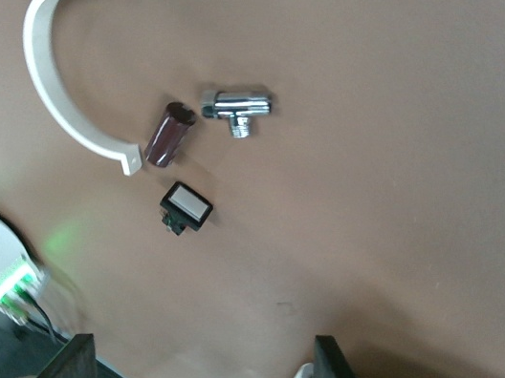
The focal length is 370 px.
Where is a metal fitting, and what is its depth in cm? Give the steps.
Pixel: (236, 107)
Edges: (202, 113), (262, 115)
Apparent span = √((262 - 202)² + (115 - 113)²) = 60 px
True span ≈ 5.1 cm
Distance from the camera = focal length × true span / apparent span = 370 × 5.1 / 60 = 31.4 cm
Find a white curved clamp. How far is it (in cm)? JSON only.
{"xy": [40, 11], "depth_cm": 32.0}
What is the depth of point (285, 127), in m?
0.323
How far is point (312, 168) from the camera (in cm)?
33.9
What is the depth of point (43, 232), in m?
0.565
